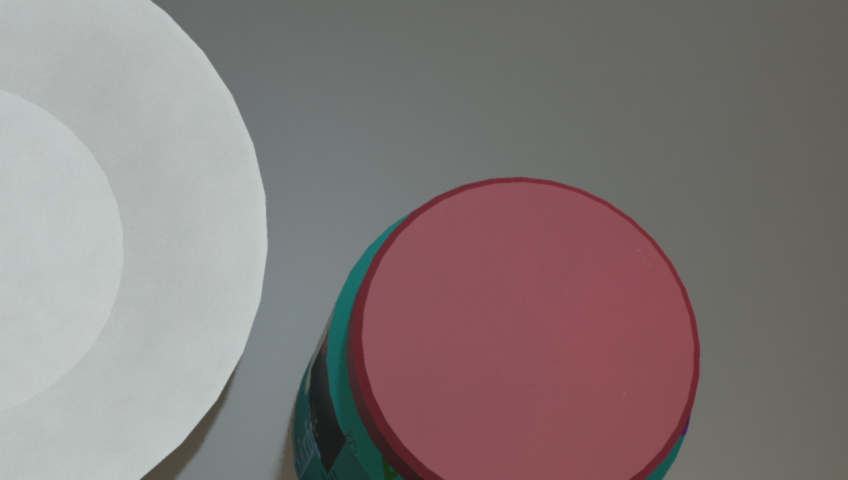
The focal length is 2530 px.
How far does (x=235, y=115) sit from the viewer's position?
0.670 metres

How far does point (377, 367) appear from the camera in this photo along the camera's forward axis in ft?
1.885

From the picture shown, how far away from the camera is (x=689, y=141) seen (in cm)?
71.4

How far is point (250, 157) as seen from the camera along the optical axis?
2.188 feet

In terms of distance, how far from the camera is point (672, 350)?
0.588 meters

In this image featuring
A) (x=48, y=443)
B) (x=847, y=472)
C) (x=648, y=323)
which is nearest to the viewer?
(x=648, y=323)

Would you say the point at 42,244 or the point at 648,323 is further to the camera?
the point at 42,244

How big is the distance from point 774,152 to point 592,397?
0.162m

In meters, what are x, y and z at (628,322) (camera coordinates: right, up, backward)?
(0.048, -0.019, -0.588)

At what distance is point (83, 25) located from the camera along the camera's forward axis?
26.71 inches

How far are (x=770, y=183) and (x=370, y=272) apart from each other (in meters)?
0.173

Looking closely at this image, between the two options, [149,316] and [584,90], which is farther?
[584,90]

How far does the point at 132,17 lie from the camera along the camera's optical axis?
67.6cm

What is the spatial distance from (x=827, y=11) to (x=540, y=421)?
21.2 centimetres

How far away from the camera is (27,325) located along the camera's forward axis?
2.171 ft

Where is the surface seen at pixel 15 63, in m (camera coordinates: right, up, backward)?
(-0.110, 0.047, -0.681)

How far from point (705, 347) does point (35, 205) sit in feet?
0.611
